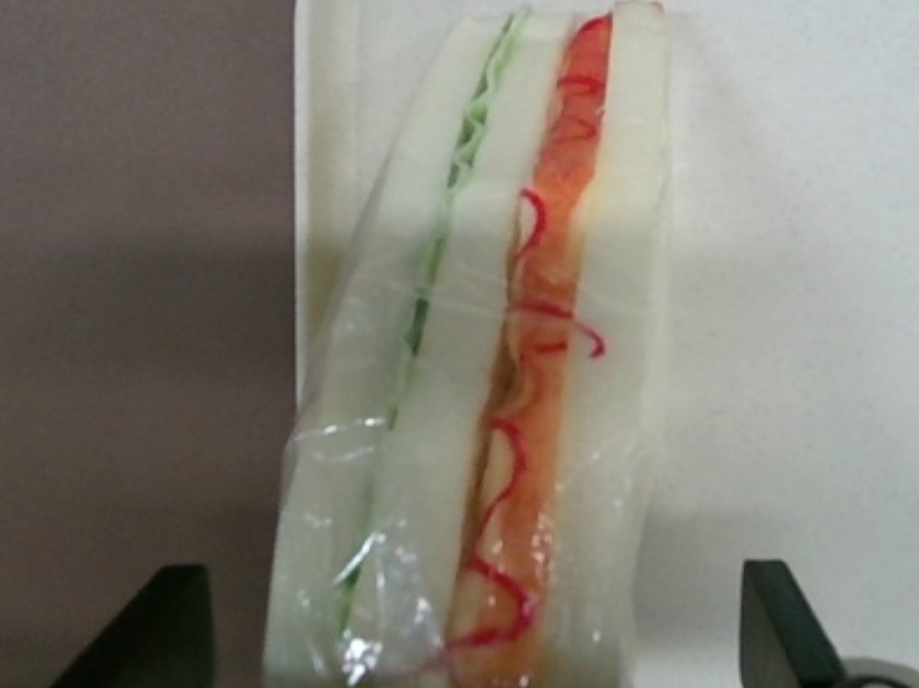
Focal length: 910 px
So how far away from us is the sandwich at column 515, row 387 in this picture, in m? Return JSON.
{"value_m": 0.144}
the move, not forward, that aims the claw at the sandwich at column 515, row 387, in m? Return JSON. Use signs: + is right and up.
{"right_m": 0.000, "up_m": 0.039}
